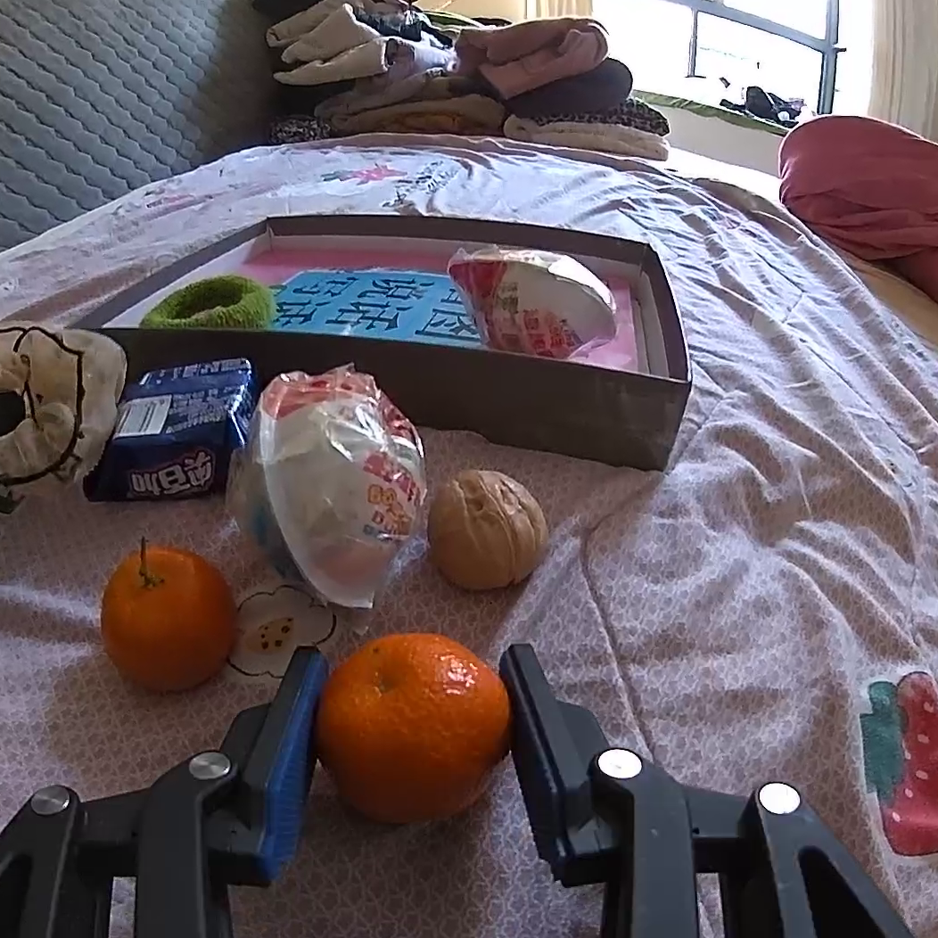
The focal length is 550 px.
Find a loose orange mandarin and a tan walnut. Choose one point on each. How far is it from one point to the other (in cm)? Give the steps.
Loose orange mandarin: pixel (168, 617), depth ≈ 12.3 cm
Tan walnut: pixel (487, 532), depth ≈ 14.0 cm
Gap in the image plane ≈ 8.1 cm
Depth gap = 14.0 - 12.3 = 1.7 cm
Distance = √(gap in the image plane² + depth gap²) = √(8.1² + 1.7²) = 8.3 cm
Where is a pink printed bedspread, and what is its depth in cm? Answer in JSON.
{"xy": [735, 522], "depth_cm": 16.9}
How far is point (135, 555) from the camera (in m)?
0.134
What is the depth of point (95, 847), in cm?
5.9
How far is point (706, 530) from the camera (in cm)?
16.4
